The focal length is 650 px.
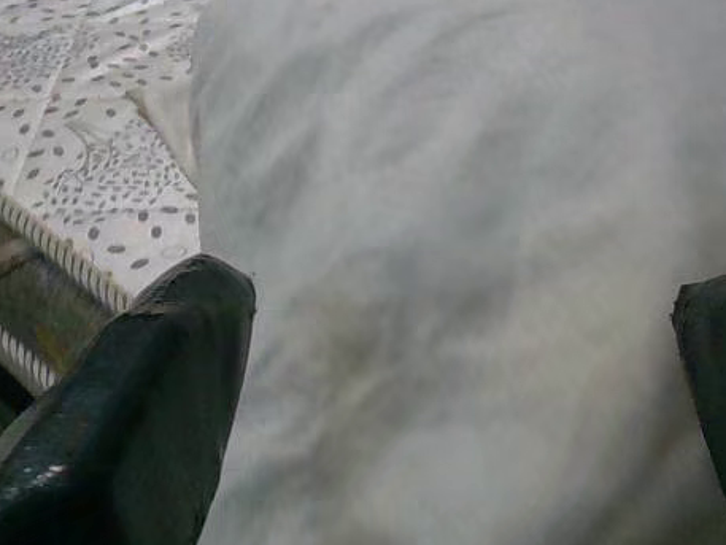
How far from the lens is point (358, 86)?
0.181 m

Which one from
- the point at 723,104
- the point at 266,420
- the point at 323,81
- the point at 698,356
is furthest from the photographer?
the point at 323,81

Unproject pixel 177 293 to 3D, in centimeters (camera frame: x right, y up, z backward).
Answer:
(-2.3, -0.3, -8.3)

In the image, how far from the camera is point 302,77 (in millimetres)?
204

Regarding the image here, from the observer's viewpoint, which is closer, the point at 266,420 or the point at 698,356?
the point at 698,356

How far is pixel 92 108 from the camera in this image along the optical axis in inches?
16.22

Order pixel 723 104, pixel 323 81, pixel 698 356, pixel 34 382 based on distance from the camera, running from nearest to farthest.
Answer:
pixel 698 356, pixel 723 104, pixel 323 81, pixel 34 382

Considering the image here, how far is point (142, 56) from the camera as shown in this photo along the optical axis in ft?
1.497

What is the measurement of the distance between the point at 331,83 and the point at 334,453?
0.352 ft

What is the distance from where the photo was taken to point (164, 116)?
15.93 inches

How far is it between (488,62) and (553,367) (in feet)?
0.269

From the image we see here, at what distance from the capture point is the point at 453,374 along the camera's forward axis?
0.129 meters

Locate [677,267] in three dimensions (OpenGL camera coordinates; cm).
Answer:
(5.7, 0.1, -11.3)

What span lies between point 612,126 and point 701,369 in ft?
0.201

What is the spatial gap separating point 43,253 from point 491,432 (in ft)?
0.936

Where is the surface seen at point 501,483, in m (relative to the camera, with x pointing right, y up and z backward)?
(0.025, -0.038, -0.114)

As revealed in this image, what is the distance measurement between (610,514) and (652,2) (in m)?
0.126

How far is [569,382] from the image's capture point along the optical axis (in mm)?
114

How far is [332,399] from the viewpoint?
0.471ft

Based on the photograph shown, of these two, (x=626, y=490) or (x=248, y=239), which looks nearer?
(x=626, y=490)

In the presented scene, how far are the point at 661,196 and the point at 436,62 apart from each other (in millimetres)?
72

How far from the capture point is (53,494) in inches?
2.25

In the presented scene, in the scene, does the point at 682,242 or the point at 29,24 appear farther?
the point at 29,24
